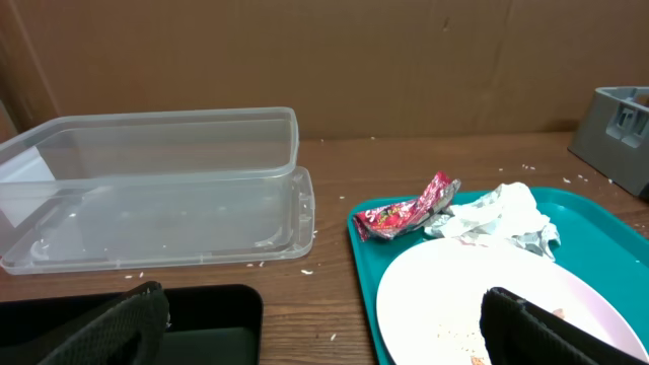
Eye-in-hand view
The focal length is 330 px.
the teal tray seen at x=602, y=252 lateral offset from the gripper axis: Right by 0.294 m
the red snack wrapper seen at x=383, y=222 lateral offset from the gripper axis: Right by 0.065 m
